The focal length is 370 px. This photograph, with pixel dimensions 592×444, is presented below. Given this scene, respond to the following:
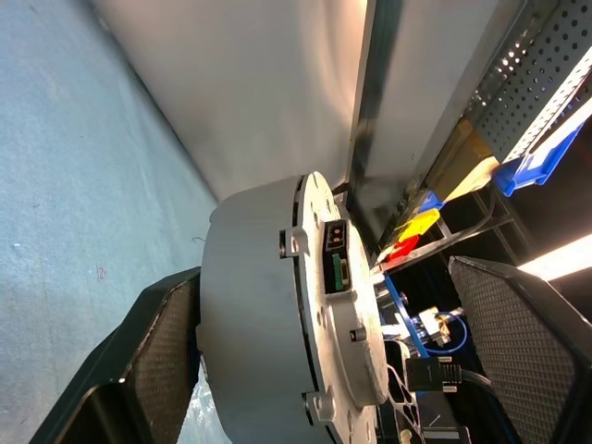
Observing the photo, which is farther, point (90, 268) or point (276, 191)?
point (90, 268)

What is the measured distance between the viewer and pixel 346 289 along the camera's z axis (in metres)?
0.086

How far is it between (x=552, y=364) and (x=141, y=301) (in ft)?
0.263

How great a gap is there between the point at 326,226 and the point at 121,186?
32.6 cm

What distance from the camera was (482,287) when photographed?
0.289ft

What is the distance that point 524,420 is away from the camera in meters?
0.072

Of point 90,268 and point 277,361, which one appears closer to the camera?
point 277,361

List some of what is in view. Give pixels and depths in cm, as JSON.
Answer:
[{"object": "lid", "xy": [338, 306], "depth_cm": 8.6}]

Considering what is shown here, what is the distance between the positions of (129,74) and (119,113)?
0.432 feet

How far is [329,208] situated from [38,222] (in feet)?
0.656

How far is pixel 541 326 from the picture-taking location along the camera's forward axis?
6.6 cm

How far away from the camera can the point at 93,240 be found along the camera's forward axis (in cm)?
27.6

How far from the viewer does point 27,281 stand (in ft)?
0.649

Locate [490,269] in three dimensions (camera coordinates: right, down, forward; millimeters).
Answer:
(45, 10, 84)

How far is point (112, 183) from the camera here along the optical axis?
34.8cm

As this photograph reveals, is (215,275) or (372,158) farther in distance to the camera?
(372,158)

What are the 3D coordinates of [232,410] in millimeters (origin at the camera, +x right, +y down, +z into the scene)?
(-14, 41, 81)

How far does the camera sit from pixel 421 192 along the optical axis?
761 millimetres
